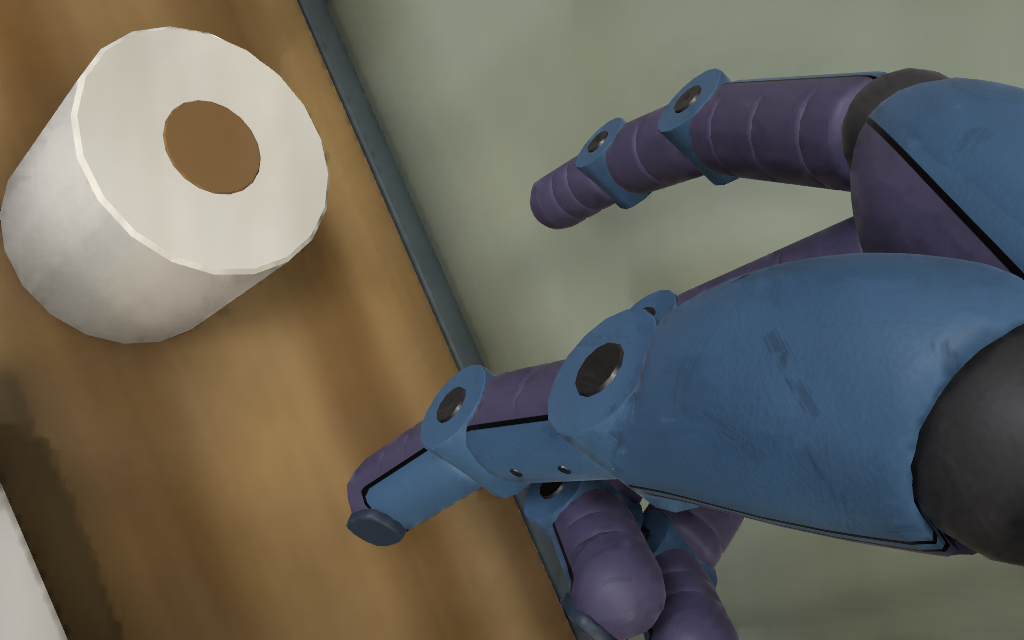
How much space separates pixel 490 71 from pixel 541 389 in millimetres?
171

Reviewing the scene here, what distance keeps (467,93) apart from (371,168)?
0.143ft

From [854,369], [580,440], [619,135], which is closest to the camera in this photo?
[854,369]

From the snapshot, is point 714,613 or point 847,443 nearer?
point 847,443

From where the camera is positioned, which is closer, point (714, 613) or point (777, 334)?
point (777, 334)

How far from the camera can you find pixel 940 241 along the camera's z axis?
0.098 m

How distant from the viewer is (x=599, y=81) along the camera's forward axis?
0.266 m

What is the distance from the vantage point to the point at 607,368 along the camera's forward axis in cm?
12.8

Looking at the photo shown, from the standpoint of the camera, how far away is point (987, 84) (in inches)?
4.50

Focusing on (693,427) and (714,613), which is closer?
(693,427)

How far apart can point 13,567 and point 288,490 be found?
9.5 centimetres

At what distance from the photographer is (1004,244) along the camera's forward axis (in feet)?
0.295

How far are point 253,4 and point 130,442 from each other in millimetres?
146

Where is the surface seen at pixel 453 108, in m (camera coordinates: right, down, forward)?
(-0.018, -0.066, 0.305)

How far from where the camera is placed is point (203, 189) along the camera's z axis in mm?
212

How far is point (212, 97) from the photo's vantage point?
0.723 ft

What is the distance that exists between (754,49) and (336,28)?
6.04 inches

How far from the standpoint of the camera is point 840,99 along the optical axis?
136 millimetres

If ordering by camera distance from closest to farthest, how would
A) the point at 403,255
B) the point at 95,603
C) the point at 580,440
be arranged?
1. the point at 580,440
2. the point at 95,603
3. the point at 403,255

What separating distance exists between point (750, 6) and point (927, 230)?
14.7 centimetres

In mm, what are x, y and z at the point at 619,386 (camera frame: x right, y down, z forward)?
(14, 9, 124)

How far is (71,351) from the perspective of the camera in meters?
0.239

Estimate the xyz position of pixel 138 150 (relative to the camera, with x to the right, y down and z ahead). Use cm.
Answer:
(-7.9, -3.6, 20.5)
